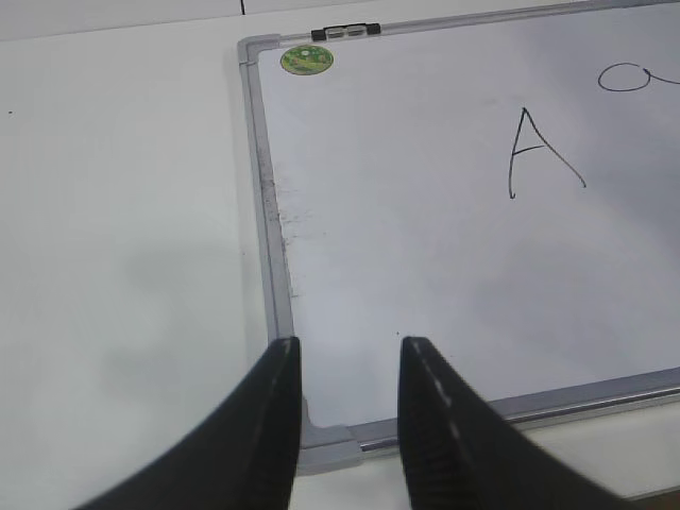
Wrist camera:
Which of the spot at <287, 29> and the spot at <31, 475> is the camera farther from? the spot at <287, 29>
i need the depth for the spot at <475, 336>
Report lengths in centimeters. around 33.5 centimetres
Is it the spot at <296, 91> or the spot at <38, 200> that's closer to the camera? the spot at <38, 200>
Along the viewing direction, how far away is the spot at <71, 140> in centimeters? around 47.7 centimetres
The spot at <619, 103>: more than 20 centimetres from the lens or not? yes
